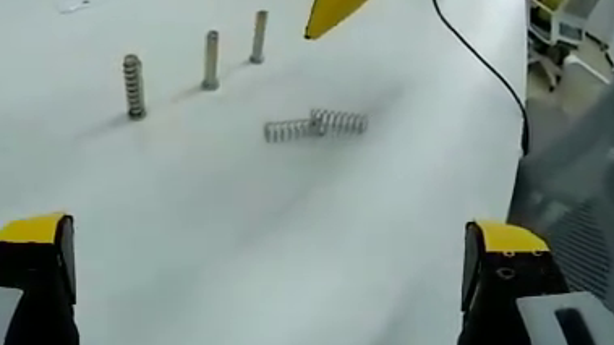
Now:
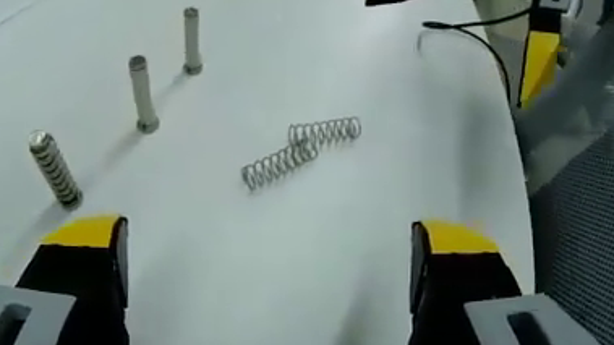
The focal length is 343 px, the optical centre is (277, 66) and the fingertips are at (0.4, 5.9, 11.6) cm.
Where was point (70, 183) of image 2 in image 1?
[141, 102]
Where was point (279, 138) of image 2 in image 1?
[302, 116]
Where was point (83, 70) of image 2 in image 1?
[172, 41]
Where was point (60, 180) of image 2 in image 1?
[135, 95]
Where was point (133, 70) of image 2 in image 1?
[208, 39]
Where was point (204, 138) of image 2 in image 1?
[248, 103]
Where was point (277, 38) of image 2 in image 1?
[331, 53]
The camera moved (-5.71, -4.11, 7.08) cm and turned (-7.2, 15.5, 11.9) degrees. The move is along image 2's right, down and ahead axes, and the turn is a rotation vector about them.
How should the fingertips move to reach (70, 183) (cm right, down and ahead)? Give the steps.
In image 1: (141, 102)
Lens distortion: too large to triangulate
Depth ≈ 16.5 cm
Right of the camera ≈ -12.1 cm
Down from the camera ≈ 6.8 cm
Offset = (right, down, depth) - fingertips = (-12.1, 6.8, 16.5) - (0.4, 5.9, 11.6) = (-12.5, 0.9, 4.9) cm
Would closing now pinch that exact spot? no
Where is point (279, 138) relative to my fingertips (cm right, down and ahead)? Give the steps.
In image 1: (302, 116)
Lens distortion: small
Corrected for the turn = (302, 116) rotated by (7.2, -15.5, -11.9) degrees = (214, 76)
Parallax in x = 214 - 279 = -65 px
Pixels from centre = 214 - 277 = -63 px
Depth = (focal length · move right - pixels from centre · move ahead) / parallax = (343 · (-5.71) - (-63) · 7.08) / (-65) = (-1958.53 - (-446.04)) / (-65) = -1512.49 / (-65) = 23.3 cm
Right of the camera = (x - centre x) · depth / focal length = (279 - 277) · 23.3 / 343 = 0.1 cm
Down from the camera = (y - centre y) · depth / focal length = (138 - 66) · 23.3 / 343 = 4.9 cm
Offset = (right, down, depth) - fingertips = (0.1, 4.9, 23.3) - (0.4, 5.9, 11.6) = (-0.3, -1.0, 11.7) cm
Would closing now pinch that exact spot? no
